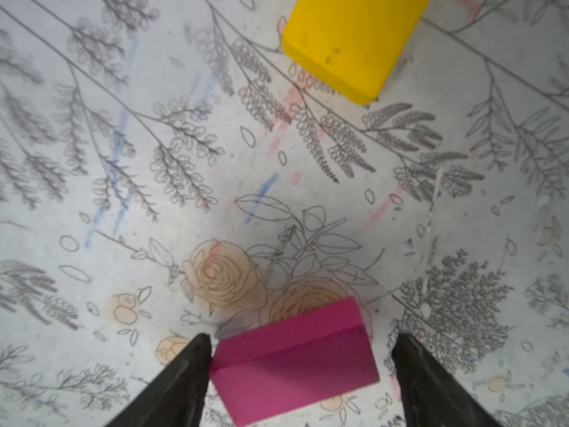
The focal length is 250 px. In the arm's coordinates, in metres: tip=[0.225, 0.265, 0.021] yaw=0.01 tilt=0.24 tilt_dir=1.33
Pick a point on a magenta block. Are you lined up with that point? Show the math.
Magenta block: pixel (303, 360)
Spot straight below the gripper: (305, 347)
Gap right in the picture ≈ -0.001 m
Gap up in the picture ≈ -0.002 m
Picture right, in the arm's axes = (cos(yaw), sin(yaw)) = (cos(0.01), sin(0.01)) = (1.000, 0.010)
Picture up, in the arm's axes = (-sin(yaw), cos(yaw)) = (-0.010, 1.000)
Move = gap right × picture right + gap up × picture up = -0.001 × (1.000, 0.010) + (-0.002) × (-0.010, 1.000) = (-0.001, -0.002) m
New position = tip + move = (0.225, 0.265) + (-0.001, -0.002) = (0.224, 0.263) m
Distance to move = √((-0.001)² + (-0.002)²) = 0.002 m
Lined up (within 0.02 m)? 0.002 < 0.02, so yes
